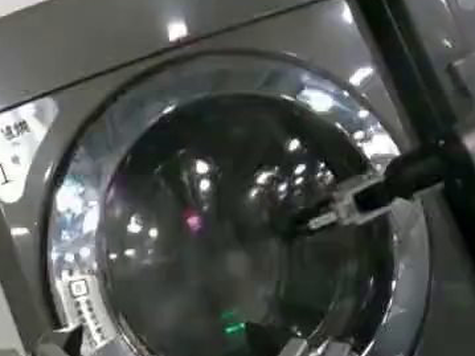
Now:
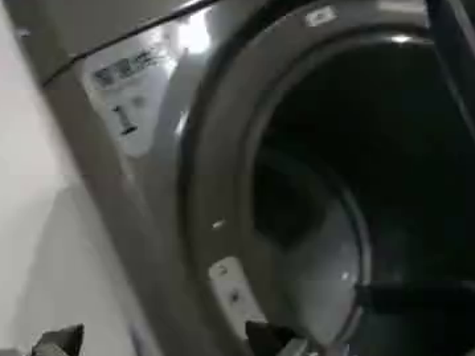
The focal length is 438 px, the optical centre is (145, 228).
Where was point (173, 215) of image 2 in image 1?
[38, 251]
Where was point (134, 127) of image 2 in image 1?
[11, 180]
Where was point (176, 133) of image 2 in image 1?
[41, 187]
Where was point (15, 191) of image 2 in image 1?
out of view
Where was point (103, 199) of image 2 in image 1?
out of view
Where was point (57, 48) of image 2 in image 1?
out of view
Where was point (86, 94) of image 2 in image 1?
out of view
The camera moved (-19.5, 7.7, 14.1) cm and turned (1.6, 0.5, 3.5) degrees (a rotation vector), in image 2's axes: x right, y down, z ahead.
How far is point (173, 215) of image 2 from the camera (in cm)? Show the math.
Same point in image 1: (38, 251)
Lens distortion: small
With the camera's turn undone = (38, 251) rotated by (-1.6, -0.5, -3.5) degrees = (36, 270)
Disparity in x = 36 − 173 = -137 px
Pixels from centre = 36 − 145 = -109 px
Depth = (focal length × move right − pixels from centre × move ahead) / disparity = (438 × (-19.5) − (-109) × 14.1) / (-137) = (-8541 − (-1536.9)) / (-137) = -7004.1 / (-137) = 51.1 cm
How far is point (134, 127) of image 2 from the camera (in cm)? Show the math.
Same point in image 1: (11, 180)
Lens distortion: small
With the camera's turn undone = (11, 180) rotated by (-1.6, -0.5, -3.5) degrees = (5, 201)
Disparity in x = 5 − 134 = -129 px
Pixels from centre = 5 − 145 = -140 px
Depth = (focal length × move right − pixels from centre × move ahead) / disparity = (438 × (-19.5) − (-140) × 14.1) / (-129) = (-8541 − (-1974)) / (-129) = -6567 / (-129) = 50.9 cm
